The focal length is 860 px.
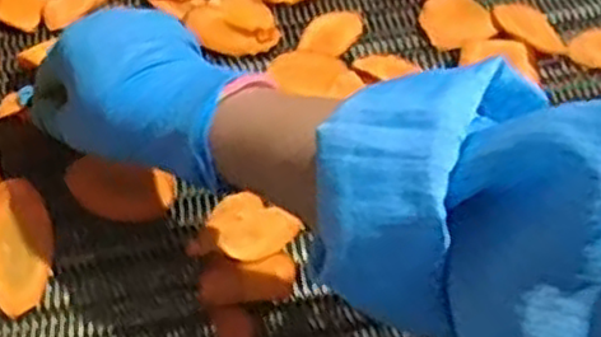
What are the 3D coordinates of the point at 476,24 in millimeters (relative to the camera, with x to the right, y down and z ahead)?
(109, -92, 589)

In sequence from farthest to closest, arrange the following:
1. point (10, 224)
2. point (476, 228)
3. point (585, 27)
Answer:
point (585, 27) → point (10, 224) → point (476, 228)

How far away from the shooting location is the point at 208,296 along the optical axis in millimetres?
453

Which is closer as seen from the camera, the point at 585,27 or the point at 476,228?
the point at 476,228

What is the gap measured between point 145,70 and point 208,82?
3.5 cm

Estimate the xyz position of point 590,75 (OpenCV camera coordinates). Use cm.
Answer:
(17.1, -5.6, 56.9)

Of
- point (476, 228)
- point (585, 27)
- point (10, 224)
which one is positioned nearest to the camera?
point (476, 228)

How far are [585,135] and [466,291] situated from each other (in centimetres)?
6.8

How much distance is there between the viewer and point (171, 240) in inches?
18.36

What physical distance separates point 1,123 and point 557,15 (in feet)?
1.213

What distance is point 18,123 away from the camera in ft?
1.624

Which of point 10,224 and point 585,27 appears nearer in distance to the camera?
point 10,224

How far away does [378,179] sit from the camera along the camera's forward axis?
0.319 m

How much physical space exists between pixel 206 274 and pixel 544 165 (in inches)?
8.46

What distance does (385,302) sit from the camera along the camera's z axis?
0.339 metres

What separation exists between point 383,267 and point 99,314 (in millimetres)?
185

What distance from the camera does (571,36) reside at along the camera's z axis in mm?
602

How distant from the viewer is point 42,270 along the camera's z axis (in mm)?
450

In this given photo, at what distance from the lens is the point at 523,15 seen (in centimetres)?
60.1

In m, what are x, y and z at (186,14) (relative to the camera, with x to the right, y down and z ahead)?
(-0.075, -0.101, 0.563)

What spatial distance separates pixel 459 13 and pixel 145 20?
0.234m

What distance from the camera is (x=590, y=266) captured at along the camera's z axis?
297 mm
